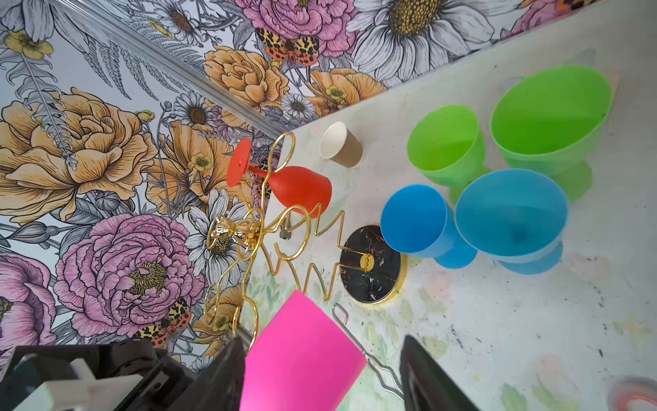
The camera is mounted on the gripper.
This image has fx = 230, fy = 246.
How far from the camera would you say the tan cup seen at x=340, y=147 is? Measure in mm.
~525 millimetres.
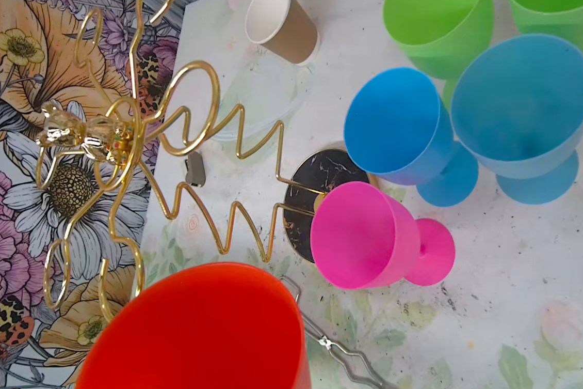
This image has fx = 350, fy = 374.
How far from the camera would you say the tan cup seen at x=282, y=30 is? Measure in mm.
~484 millimetres.
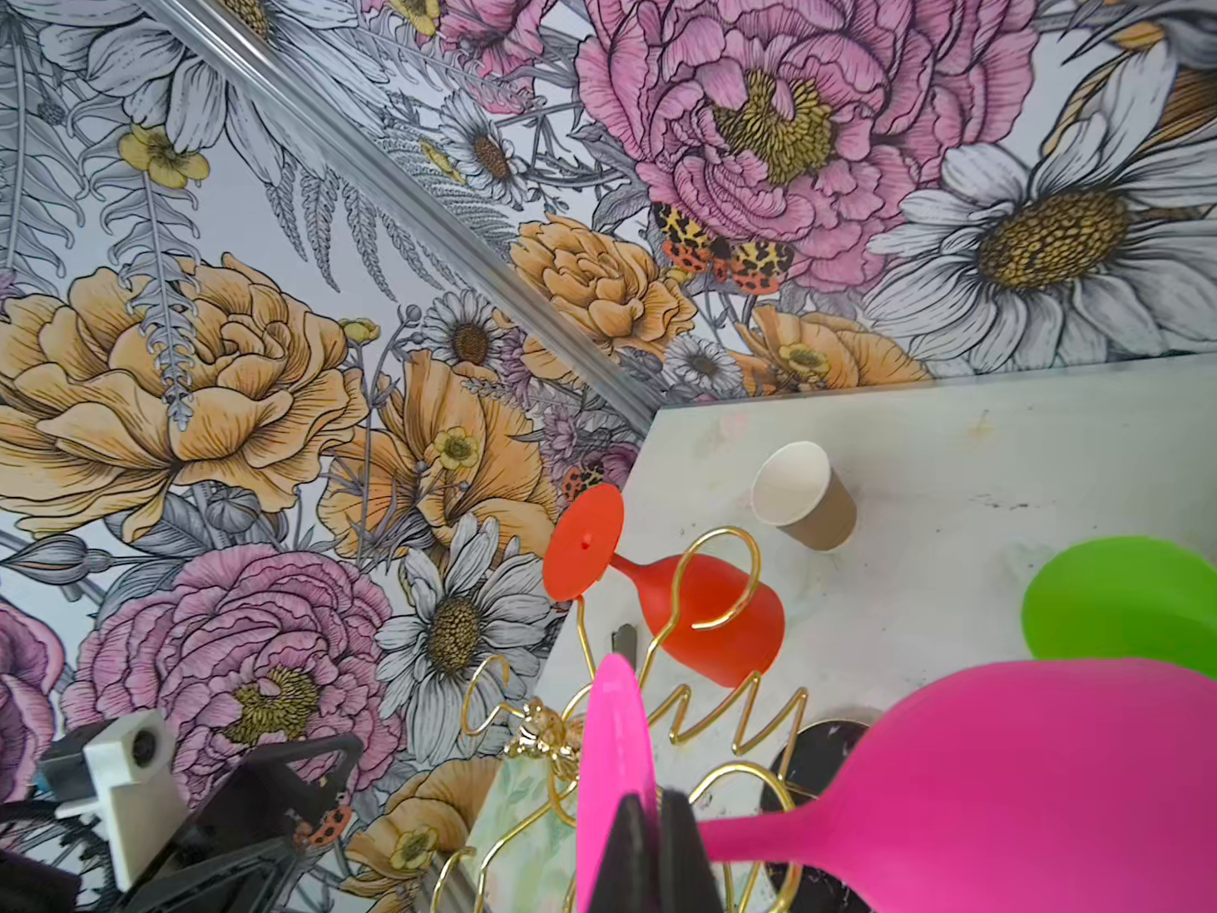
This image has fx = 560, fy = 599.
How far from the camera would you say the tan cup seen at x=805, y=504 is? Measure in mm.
~532 millimetres.
